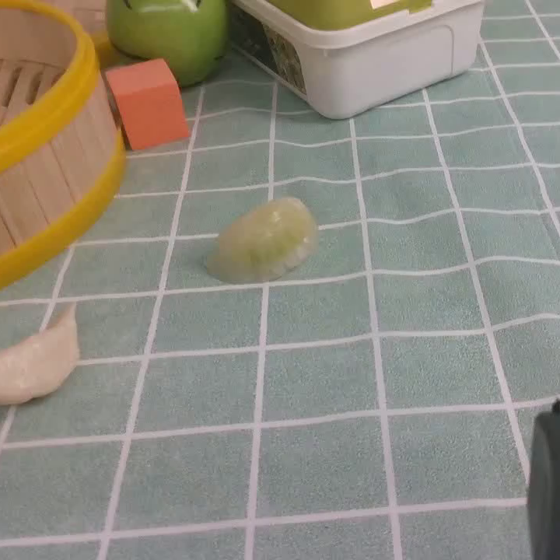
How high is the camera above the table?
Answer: The camera is at 216 millimeters.
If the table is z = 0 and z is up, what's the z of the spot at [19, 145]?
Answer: Its height is 58 millimeters.
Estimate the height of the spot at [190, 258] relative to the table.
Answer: Its height is 0 millimeters.
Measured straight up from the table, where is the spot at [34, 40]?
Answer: Its height is 44 millimeters.
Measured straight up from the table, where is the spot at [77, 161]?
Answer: It's 33 millimeters up.
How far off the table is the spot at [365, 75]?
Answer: It's 26 millimeters up.
